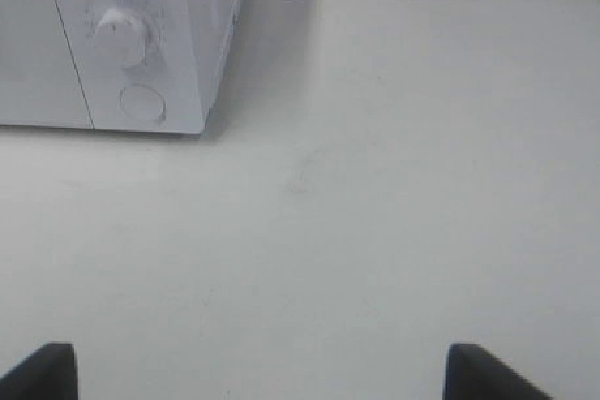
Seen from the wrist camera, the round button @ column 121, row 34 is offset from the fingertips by 8.9 centimetres to the left.
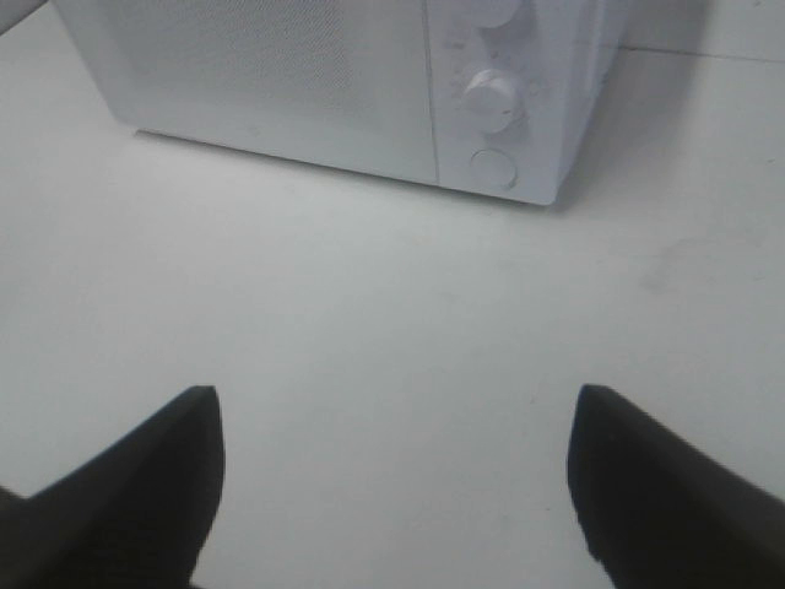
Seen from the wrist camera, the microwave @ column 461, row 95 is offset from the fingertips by 5.4 centimetres to the right.
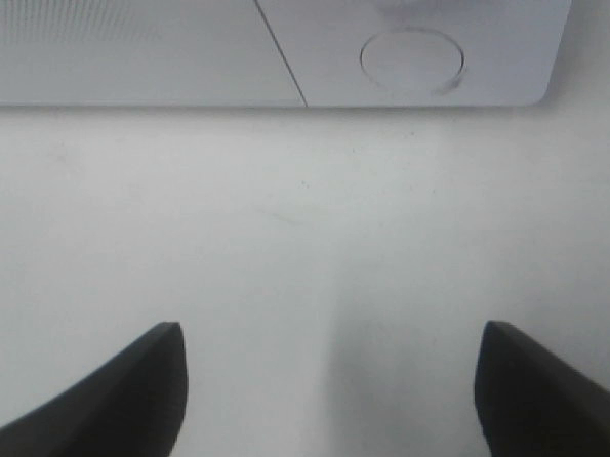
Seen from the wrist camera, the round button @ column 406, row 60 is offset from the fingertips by 2.8 centimetres to the right.
